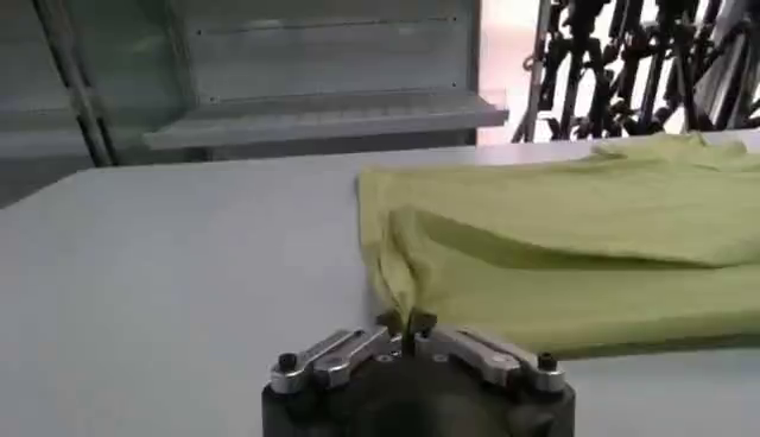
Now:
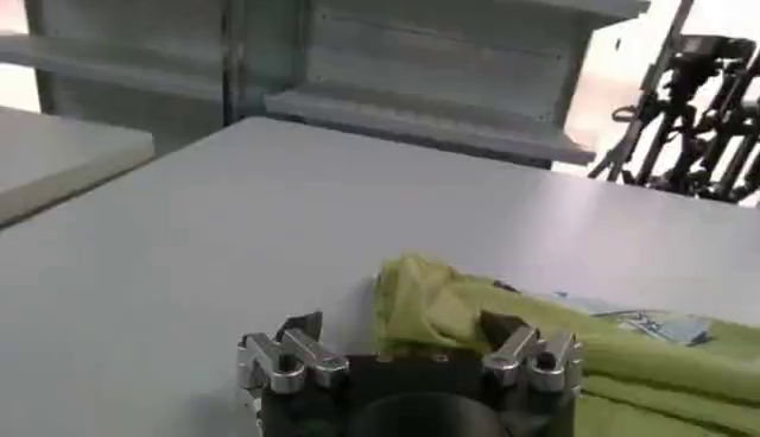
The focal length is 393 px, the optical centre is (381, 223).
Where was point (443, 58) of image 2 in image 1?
[337, 47]
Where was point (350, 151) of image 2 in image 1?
[192, 187]
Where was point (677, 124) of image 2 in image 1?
[585, 59]
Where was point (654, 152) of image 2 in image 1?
[570, 94]
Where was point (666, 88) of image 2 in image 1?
[566, 26]
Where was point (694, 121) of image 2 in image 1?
[600, 53]
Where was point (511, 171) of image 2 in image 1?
[392, 161]
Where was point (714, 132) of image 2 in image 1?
[620, 59]
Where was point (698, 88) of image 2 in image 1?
[596, 18]
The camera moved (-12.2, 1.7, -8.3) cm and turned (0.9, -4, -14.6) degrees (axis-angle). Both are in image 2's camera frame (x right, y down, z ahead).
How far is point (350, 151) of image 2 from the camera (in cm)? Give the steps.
Same point in image 1: (192, 187)
Lens distortion: small
Corrected for the turn = (192, 187) rotated by (-0.9, 4, 14.6) degrees = (239, 153)
Parallax in x = 239 - 350 = -111 px
Pixels from centre = 239 - 381 = -142 px
Depth = (focal length * move right - pixels from centre * move ahead) / parallax = (393 * (-12.2) - (-142) * (-8.3)) / (-111) = (-4794.6 - 1178.6) / (-111) = -5973.2 / (-111) = 53.8 cm
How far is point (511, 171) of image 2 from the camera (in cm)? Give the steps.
Same point in image 1: (392, 161)
Lens distortion: small
Corrected for the turn = (392, 161) rotated by (-0.9, 4, 14.6) degrees = (434, 175)
Parallax in x = 434 - 511 = -77 px
Pixels from centre = 434 - 381 = 53 px
Depth = (focal length * move right - pixels from centre * move ahead) / parallax = (393 * (-12.2) - 53 * (-8.3)) / (-77) = (-4794.6 - (-439.9)) / (-77) = -4354.7 / (-77) = 56.6 cm
